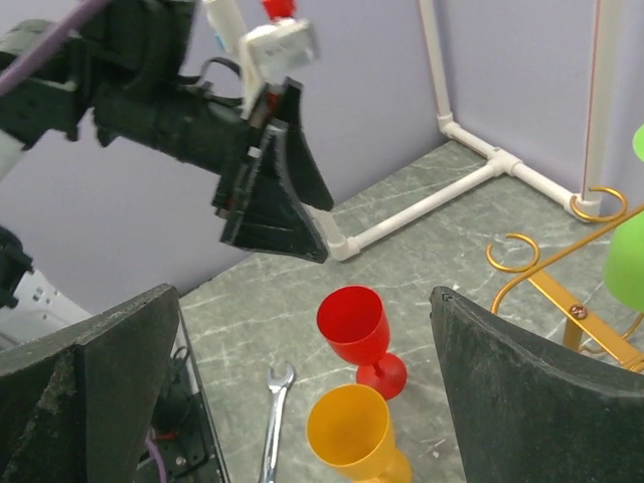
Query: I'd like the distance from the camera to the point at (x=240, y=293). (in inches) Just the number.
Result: 33.2
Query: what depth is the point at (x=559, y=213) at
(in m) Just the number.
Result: 0.736
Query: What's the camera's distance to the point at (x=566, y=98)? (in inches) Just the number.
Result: 26.1
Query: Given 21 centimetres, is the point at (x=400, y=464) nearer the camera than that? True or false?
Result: false
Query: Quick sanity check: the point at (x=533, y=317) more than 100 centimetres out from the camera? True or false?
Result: false
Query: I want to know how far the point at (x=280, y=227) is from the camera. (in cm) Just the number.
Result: 33.2
